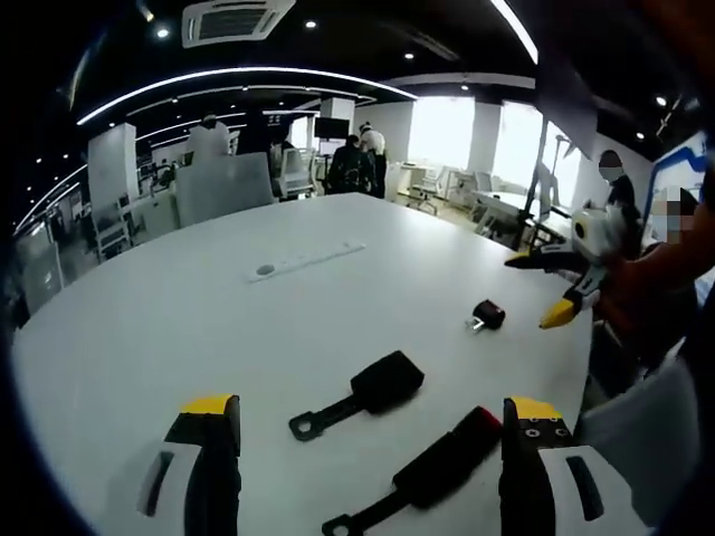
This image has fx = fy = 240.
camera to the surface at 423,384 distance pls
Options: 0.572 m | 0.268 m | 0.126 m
0.268 m
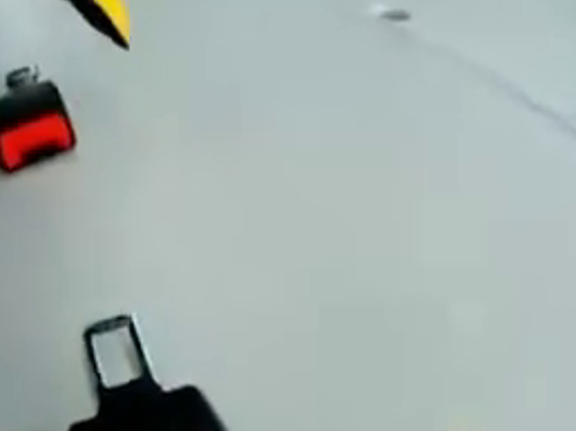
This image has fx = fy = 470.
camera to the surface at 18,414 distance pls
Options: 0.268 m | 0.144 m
0.144 m
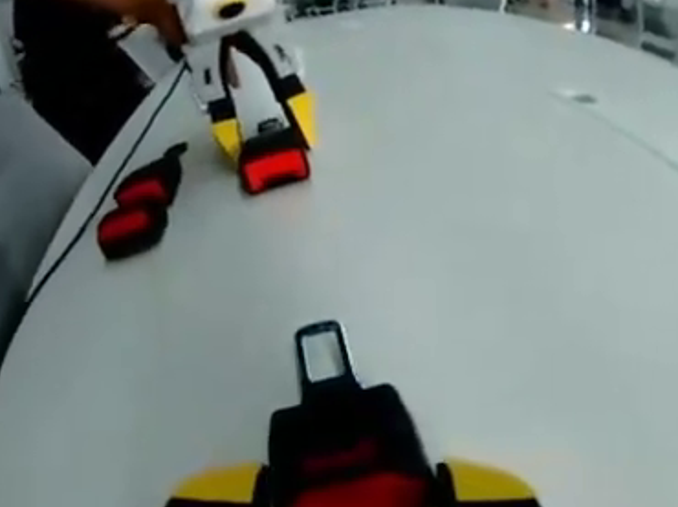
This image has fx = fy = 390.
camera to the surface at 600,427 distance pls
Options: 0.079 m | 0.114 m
0.114 m
